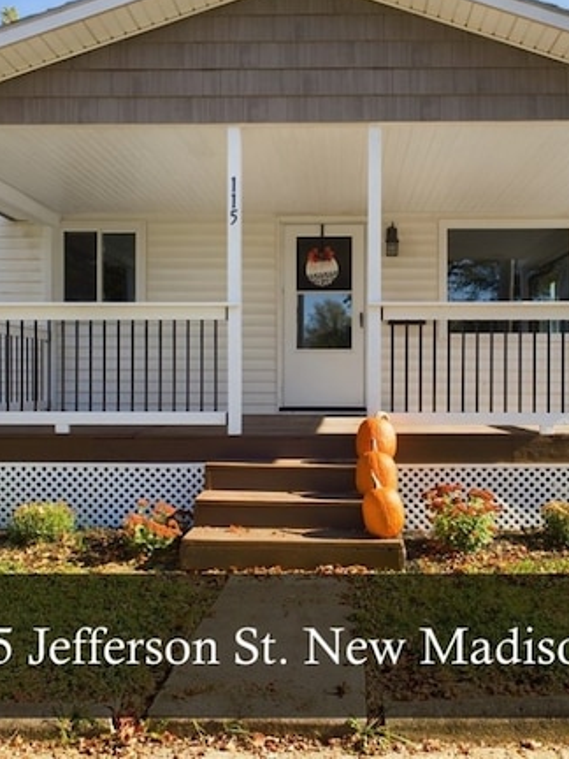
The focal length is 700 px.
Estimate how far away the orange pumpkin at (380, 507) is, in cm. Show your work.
Edge pixels: (378, 483), (378, 538)
Actual span ≈ 34.8 cm
Apparent span = 538 − 483 = 55 px
Depth = focal length × actual span ÷ apparent span = 700 × 34.8 ÷ 55 = 442.9 cm
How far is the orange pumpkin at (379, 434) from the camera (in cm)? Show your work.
Edge pixels: (379, 412), (379, 453)
Actual span ≈ 28.7 cm
Apparent span = 453 − 412 = 41 px
Depth = focal length × actual span ÷ apparent span = 700 × 28.7 ÷ 41 = 490.0 cm
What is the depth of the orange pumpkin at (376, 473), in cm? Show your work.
Edge pixels: (366, 451), (365, 493)
Actual span ≈ 27.8 cm
Apparent span = √((366 − 365)² + (493 − 451)²) = 42 px
Depth = focal length × actual span ÷ apparent span = 700 × 27.8 ÷ 42 = 463.3 cm
